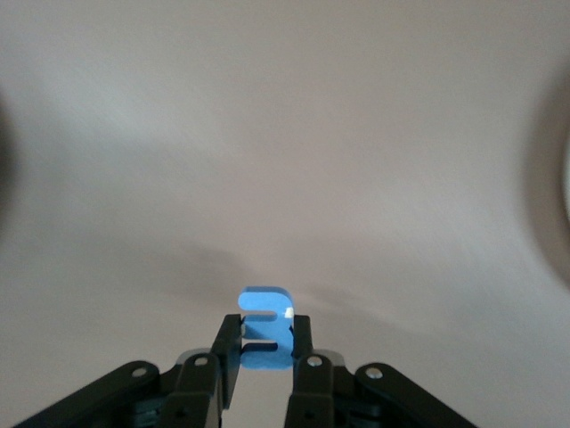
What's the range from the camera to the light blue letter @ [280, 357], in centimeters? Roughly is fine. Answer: Close to 15 cm.
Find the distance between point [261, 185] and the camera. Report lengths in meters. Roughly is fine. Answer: 0.22 m, roughly.
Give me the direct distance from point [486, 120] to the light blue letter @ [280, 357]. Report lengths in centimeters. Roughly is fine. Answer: Looks like 19 cm.
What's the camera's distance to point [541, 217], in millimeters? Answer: Estimated at 220 mm.
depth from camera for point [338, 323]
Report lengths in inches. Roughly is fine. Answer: Roughly 9 in.
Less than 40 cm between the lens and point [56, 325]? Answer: yes
